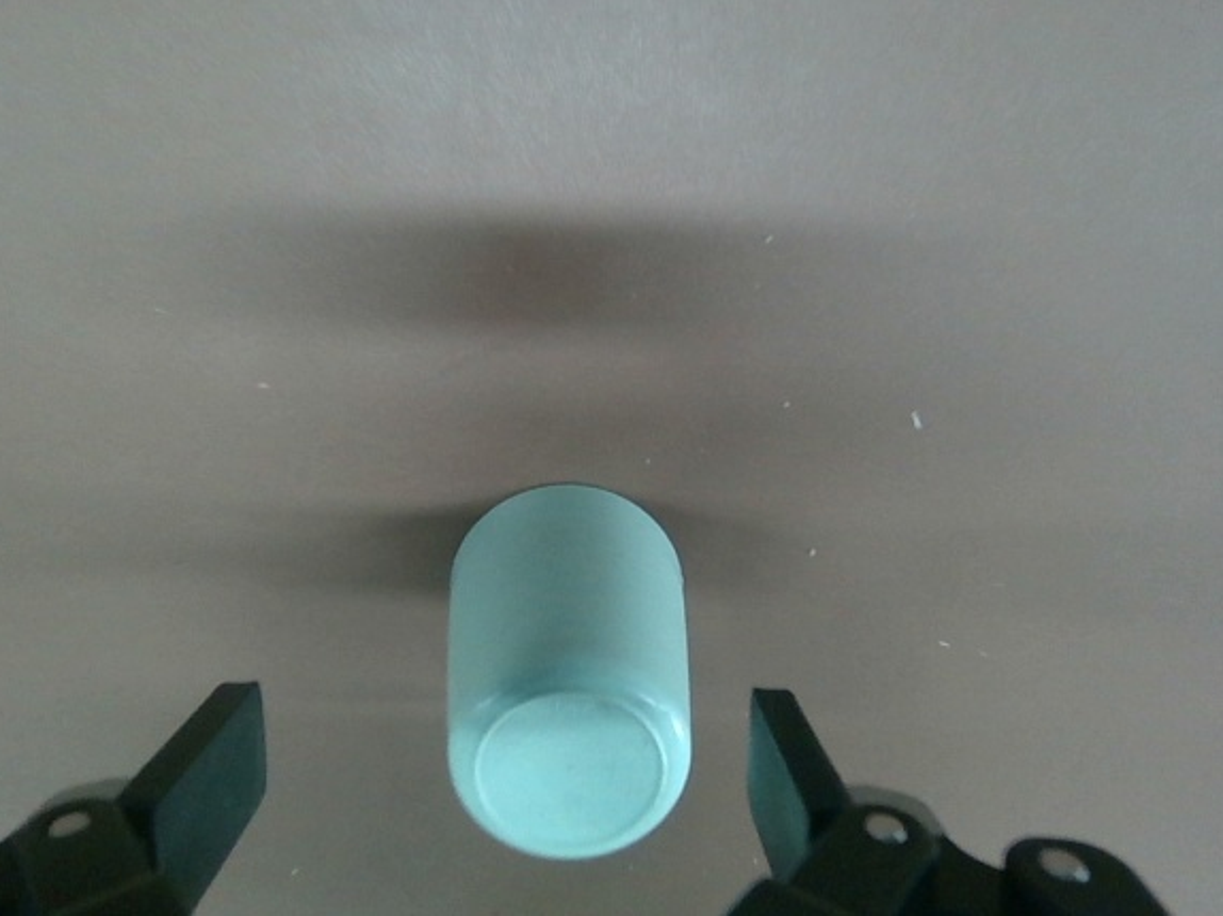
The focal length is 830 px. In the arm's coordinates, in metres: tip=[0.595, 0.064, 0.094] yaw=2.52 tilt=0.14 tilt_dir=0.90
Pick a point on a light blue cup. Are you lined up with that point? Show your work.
Light blue cup: at (572, 723)
Spot straight below the gripper: (520, 656)
Offset right in the image ≈ 0.011 m
Offset up in the image ≈ -0.010 m
Image right, in the arm's axes = (cos(yaw), sin(yaw)) = (cos(2.52), sin(2.52)) = (-0.813, 0.582)
Image up, in the arm's axes = (-sin(yaw), cos(yaw)) = (-0.582, -0.813)
Move = offset right * image right + offset up * image up = 0.011 * (-0.813, 0.582) + (-0.010) * (-0.582, -0.813) = (-0.003, 0.015) m
New position = tip + move = (0.595, 0.064) + (-0.003, 0.015) = (0.592, 0.079) m
Length of the move = sqrt((-0.003)^2 + 0.015^2) = 0.015 m
Lined up (within 0.02 m)? 0.015 < 0.02, so yes
